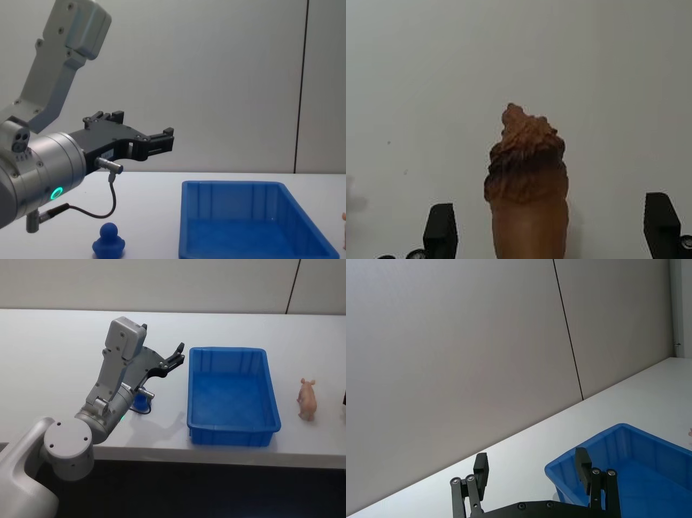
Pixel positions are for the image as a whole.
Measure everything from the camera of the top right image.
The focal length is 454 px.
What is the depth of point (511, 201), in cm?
15.9
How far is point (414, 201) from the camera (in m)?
0.227
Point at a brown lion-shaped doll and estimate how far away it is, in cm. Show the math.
Pixel: (528, 199)
Edges: (490, 208), (568, 208)
Size in the image = 568 - 490 = 78 px
Real size: about 2.9 cm
Depth = focal length * real size / size in the image = 454 * 2.9 / 78 = 16.9 cm
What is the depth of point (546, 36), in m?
0.326
